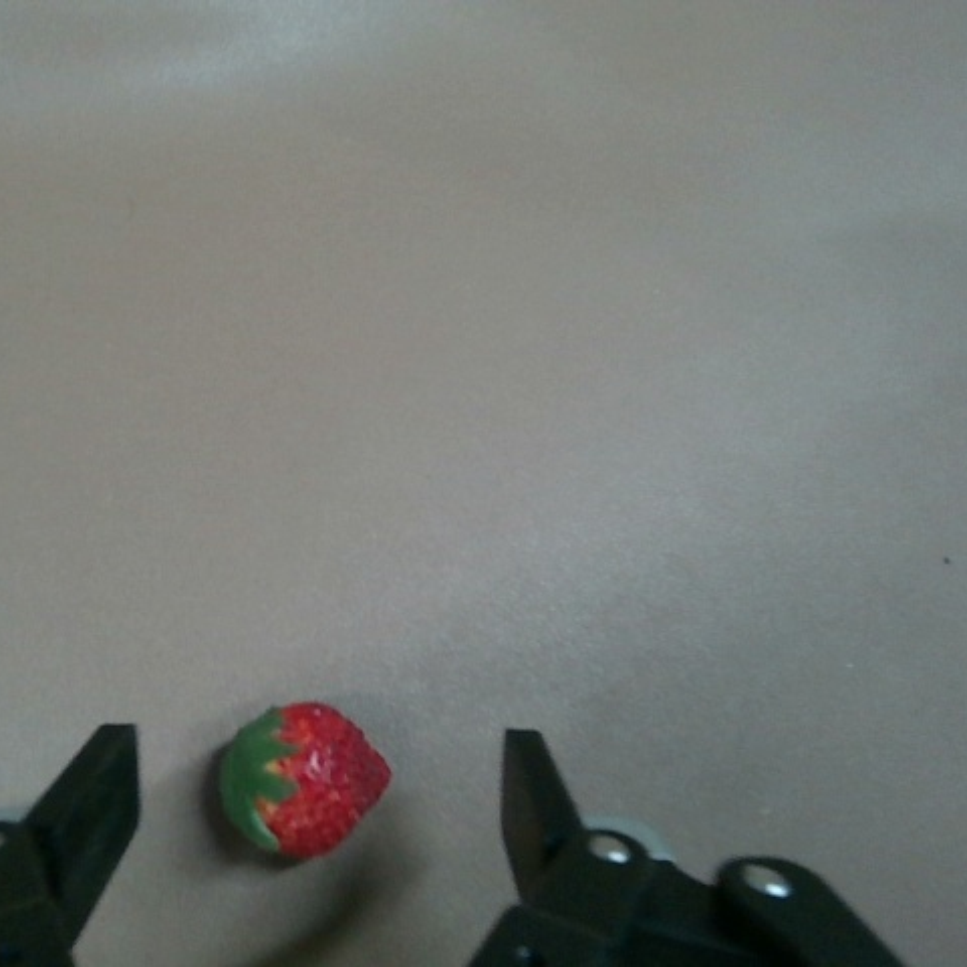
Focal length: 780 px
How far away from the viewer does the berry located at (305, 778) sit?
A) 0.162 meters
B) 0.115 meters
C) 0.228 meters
A

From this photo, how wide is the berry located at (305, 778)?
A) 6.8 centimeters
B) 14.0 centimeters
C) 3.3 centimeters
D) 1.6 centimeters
C

